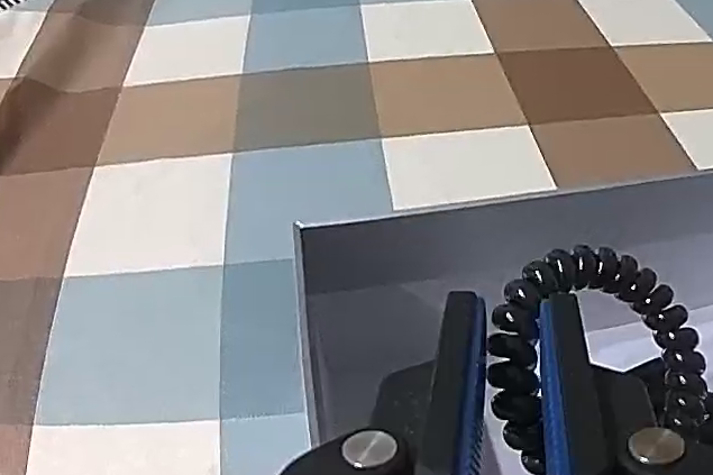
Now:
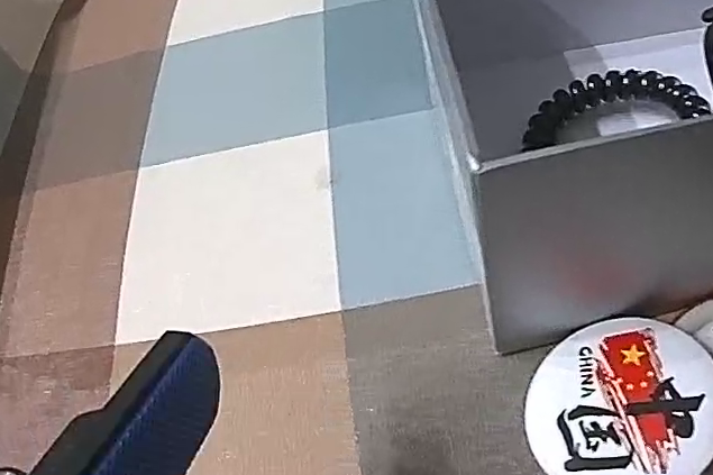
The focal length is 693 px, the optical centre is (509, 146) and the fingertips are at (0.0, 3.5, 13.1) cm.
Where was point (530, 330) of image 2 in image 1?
out of view
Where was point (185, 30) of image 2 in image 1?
[84, 261]
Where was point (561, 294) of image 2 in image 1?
out of view
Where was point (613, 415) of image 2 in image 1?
out of view
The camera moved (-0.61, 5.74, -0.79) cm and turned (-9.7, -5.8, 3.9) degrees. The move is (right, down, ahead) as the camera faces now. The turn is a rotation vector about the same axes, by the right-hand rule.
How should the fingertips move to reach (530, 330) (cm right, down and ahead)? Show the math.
Match in image 1: out of view, so can't triangulate
Depth by eye: about 14.6 cm
Right of the camera = (x - centre x) * depth / focal length = (530 - 509) * 14.6 / 693 = 0.4 cm
Down from the camera = (y - centre y) * depth / focal length = (330 - 146) * 14.6 / 693 = 3.9 cm
From the fingertips = (right, down, depth) - fingertips = (0.4, 3.9, 14.6) - (0.0, 3.5, 13.1) = (0.4, 0.4, 1.5) cm
Between the fingers? maybe
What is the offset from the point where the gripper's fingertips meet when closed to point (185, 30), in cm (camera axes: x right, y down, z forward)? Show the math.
Match in image 1: (84, 261)
Lens distortion: too large to triangulate
Depth by eye: about 24.2 cm
Right of the camera: about -12.4 cm
Down from the camera: about -4.4 cm
From the fingertips = (right, down, depth) - fingertips = (-12.4, -4.4, 24.2) - (0.0, 3.5, 13.1) = (-12.4, -7.9, 11.1) cm
Between the fingers? no
